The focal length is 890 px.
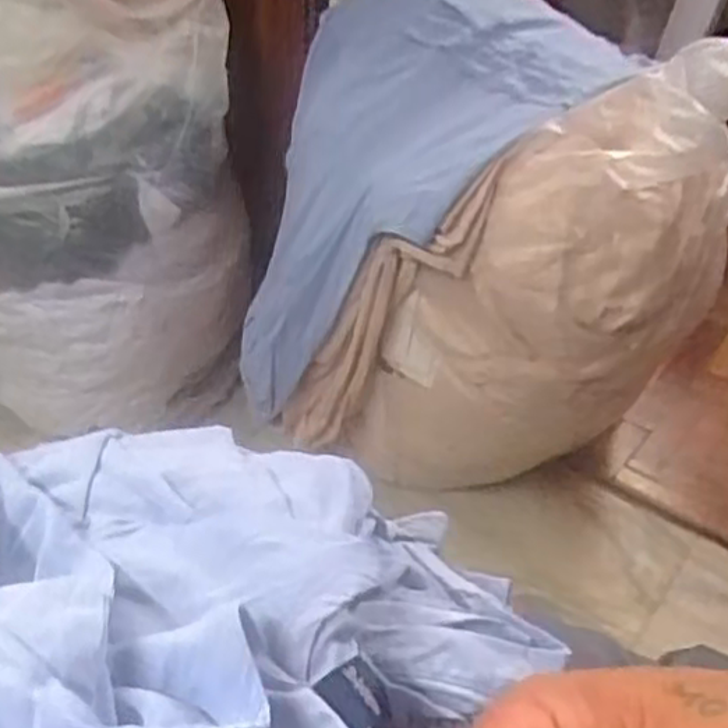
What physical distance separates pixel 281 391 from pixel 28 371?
34.2 cm

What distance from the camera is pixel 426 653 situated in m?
0.358

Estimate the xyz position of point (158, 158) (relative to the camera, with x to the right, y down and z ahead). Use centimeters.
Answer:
(-24.4, -24.3, 105.2)

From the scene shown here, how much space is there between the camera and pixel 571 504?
4.270 ft

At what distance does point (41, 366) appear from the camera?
114.3cm

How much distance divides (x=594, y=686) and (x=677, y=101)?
0.982 meters

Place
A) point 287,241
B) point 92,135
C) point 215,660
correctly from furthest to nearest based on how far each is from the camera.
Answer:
point 287,241, point 92,135, point 215,660

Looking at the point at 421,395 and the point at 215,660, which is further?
the point at 421,395

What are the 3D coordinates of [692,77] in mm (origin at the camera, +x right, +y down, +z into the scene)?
(380, -333, 1095)

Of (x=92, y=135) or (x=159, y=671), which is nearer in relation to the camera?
(x=159, y=671)

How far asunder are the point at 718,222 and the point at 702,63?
0.194 m

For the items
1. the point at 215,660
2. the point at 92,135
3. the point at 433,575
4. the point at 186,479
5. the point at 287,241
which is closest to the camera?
the point at 215,660

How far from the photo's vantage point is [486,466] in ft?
3.961

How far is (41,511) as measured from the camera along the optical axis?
366 mm

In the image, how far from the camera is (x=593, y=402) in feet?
3.620

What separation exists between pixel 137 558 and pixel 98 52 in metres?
0.867

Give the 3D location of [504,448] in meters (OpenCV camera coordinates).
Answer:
(0.178, 0.109, 1.160)

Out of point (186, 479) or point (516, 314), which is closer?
point (186, 479)

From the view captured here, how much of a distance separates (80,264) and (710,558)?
915mm

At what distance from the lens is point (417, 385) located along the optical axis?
113.1 centimetres

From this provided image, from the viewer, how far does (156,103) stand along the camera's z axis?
3.383 feet

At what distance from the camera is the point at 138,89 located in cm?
102.2

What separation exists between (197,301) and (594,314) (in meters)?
0.522
